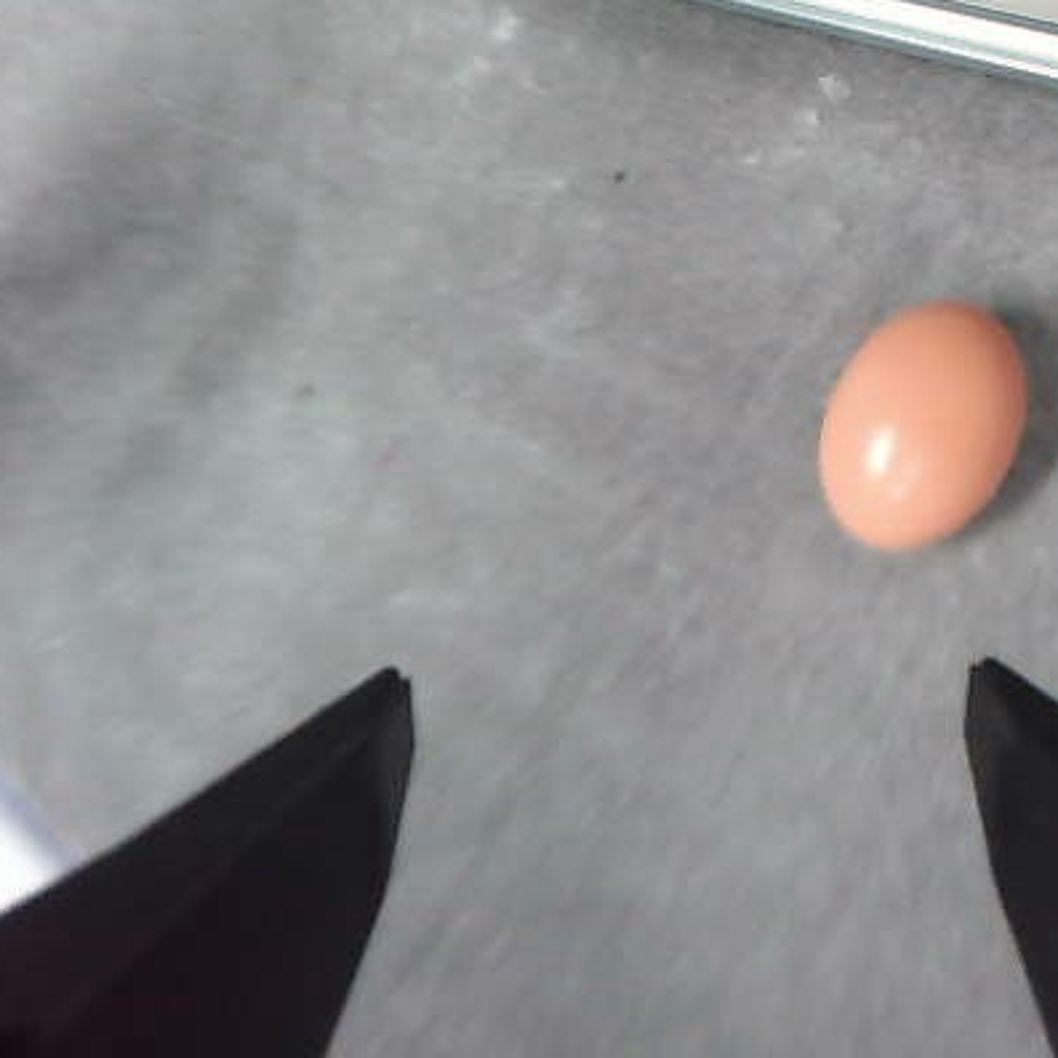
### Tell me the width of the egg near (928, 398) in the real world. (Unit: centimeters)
4.3

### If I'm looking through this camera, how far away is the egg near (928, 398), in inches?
10.4

